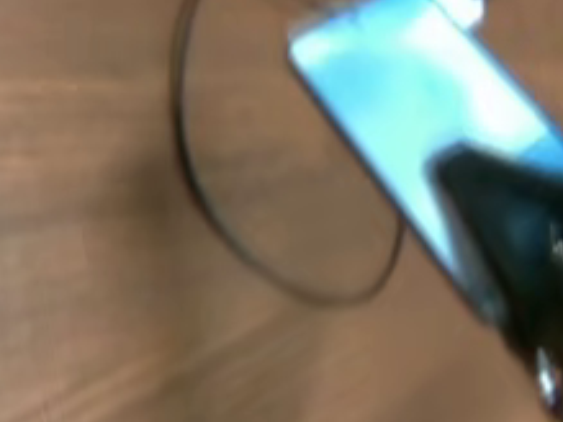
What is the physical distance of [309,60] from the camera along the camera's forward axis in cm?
38.3

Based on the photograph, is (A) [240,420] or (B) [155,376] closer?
(B) [155,376]

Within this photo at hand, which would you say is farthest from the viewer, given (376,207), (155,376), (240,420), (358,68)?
(376,207)

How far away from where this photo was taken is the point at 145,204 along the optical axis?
1.600ft

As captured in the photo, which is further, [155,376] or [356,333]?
[356,333]

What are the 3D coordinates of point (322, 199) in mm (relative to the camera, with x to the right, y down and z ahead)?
(28, -8, 606)

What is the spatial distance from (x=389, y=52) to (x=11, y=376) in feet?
0.783

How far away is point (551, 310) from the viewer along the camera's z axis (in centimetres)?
29.9

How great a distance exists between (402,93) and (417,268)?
31.7 cm

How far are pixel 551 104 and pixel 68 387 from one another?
0.651m

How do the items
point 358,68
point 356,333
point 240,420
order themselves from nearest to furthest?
point 358,68
point 240,420
point 356,333

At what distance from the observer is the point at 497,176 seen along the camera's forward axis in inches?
13.44

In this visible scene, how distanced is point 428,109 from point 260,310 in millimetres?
213

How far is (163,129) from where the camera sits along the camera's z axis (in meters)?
0.512

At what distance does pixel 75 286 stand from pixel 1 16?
153 mm

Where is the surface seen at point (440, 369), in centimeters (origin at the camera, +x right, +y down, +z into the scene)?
(12.3, 12.4, 66.2)

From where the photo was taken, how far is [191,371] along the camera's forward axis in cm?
48.5

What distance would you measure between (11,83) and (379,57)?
0.198m

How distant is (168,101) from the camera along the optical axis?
0.520 m

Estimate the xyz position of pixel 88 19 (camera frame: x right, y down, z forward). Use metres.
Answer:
(-0.115, -0.113, 0.490)

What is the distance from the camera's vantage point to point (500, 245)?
1.066 feet

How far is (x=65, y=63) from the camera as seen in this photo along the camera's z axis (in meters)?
0.472
